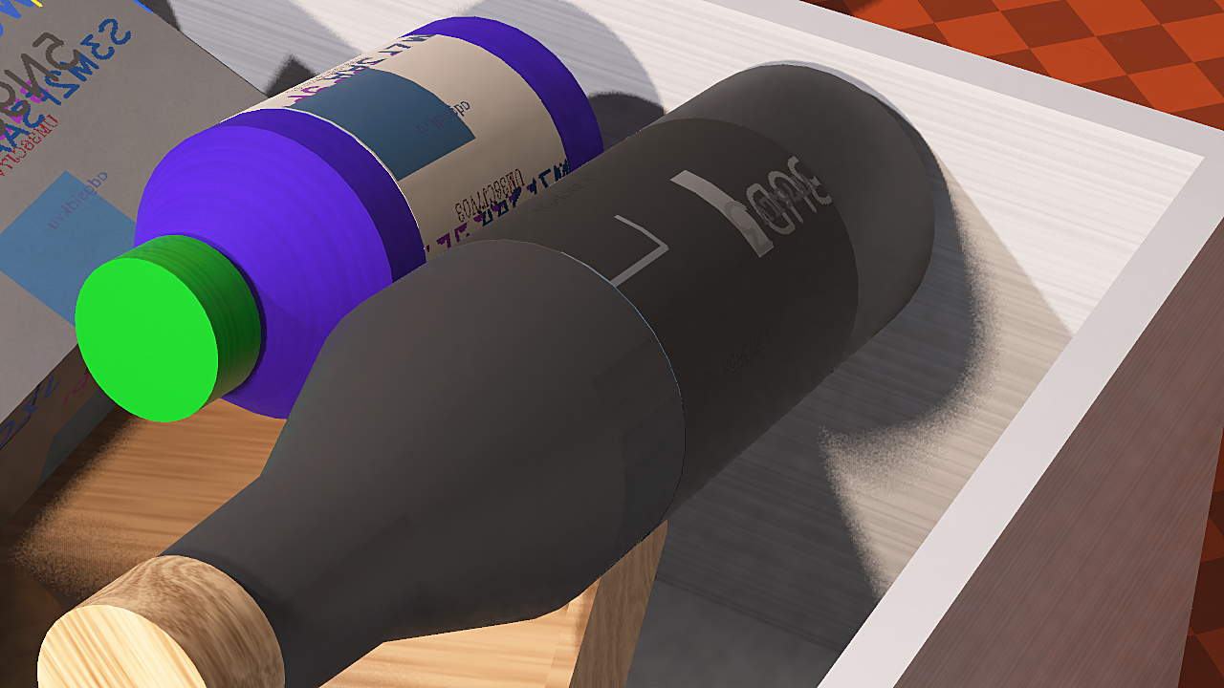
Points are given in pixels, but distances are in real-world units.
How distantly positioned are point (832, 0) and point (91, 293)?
0.44m

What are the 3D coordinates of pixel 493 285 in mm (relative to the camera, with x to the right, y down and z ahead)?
(-19, -9, 469)

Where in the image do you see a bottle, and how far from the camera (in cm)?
(322, 212), 51.2 cm

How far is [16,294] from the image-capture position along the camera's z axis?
0.56m

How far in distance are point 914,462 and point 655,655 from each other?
87mm

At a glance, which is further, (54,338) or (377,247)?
(54,338)

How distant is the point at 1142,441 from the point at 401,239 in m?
0.14

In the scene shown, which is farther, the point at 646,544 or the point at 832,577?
the point at 832,577

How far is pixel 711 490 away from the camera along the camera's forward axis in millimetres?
671

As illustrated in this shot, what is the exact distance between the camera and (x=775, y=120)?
55.2 cm

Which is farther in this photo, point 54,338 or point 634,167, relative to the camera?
point 54,338

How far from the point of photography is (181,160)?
52.5 centimetres

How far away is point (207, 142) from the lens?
0.52m

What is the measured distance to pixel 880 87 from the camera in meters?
0.58

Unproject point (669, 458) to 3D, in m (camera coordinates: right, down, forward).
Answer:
(0.010, 0.019, 0.480)

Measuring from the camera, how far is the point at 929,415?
2.042 ft

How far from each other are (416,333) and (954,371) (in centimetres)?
18.4

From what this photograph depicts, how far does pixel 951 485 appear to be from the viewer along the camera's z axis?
0.63m
